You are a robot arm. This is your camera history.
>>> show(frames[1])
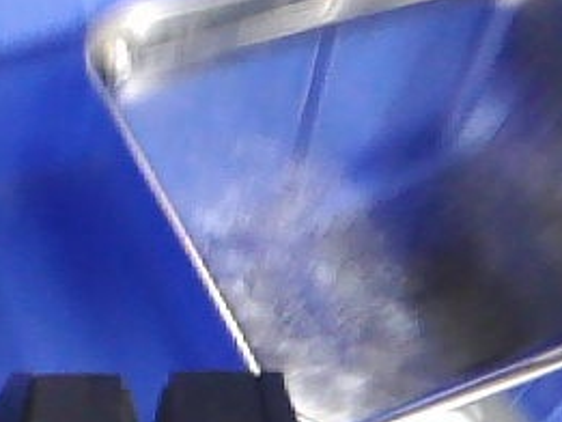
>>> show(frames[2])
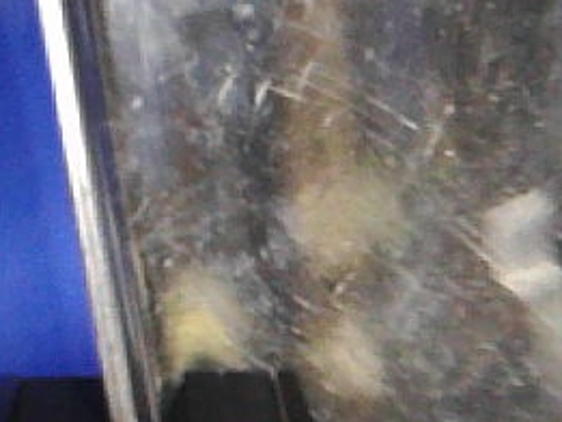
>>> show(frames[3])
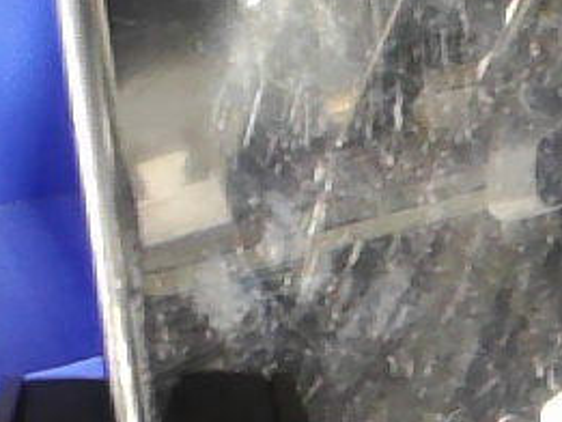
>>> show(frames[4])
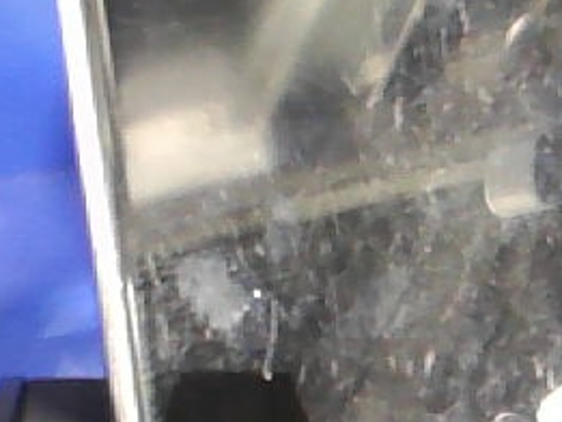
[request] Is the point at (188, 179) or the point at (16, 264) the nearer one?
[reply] The point at (188, 179).
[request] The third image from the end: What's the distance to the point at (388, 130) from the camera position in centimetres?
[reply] 16.7 cm.
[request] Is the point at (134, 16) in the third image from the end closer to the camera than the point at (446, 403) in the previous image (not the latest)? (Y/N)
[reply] Y.
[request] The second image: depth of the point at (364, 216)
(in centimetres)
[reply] 16.3 cm.
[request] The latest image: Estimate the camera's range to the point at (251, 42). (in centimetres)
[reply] 16.8 cm.
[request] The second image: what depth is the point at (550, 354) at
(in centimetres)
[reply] 16.7 cm.
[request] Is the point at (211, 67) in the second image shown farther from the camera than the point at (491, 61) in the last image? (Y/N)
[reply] N.
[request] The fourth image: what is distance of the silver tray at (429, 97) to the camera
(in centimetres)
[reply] 18.2 cm.
